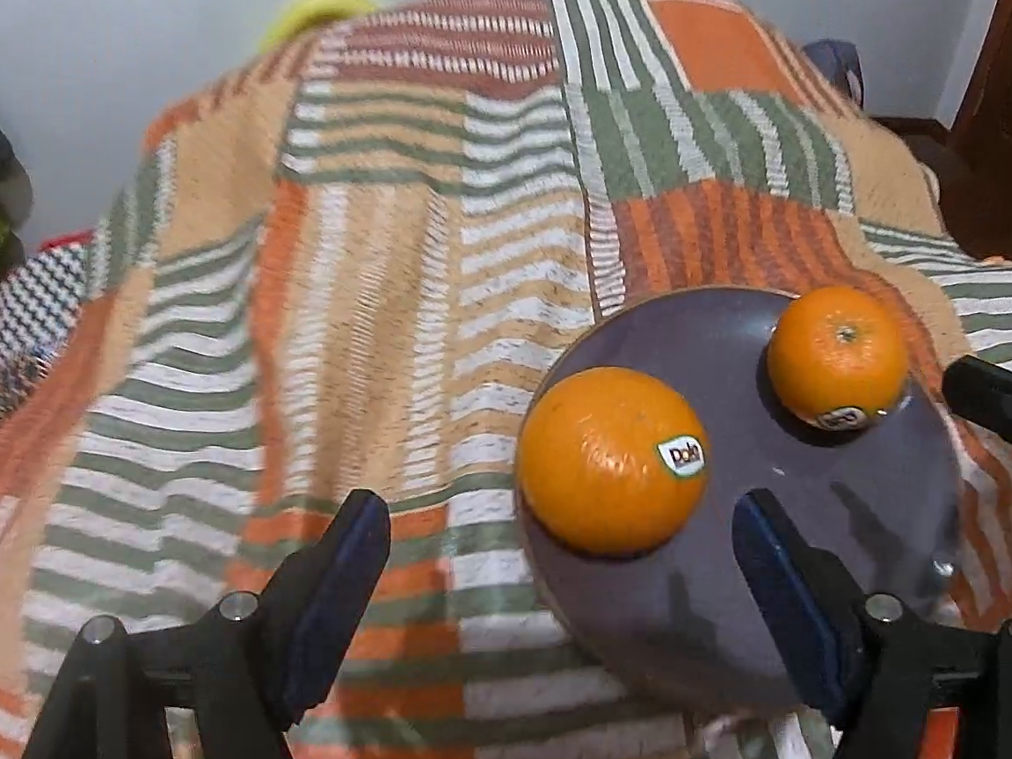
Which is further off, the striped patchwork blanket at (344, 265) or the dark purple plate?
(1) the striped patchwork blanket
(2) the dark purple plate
(1)
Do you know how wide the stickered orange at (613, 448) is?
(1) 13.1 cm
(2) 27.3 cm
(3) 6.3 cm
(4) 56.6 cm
(3)
